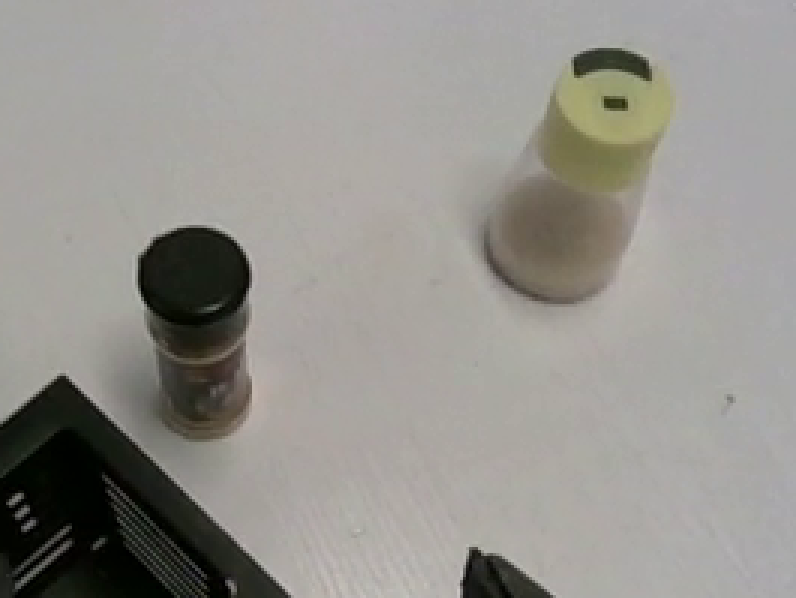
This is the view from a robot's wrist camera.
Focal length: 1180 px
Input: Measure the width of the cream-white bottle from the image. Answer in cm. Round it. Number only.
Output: 5
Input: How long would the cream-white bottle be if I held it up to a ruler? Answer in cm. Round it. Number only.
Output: 11
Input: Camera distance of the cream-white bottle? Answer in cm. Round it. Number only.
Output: 49
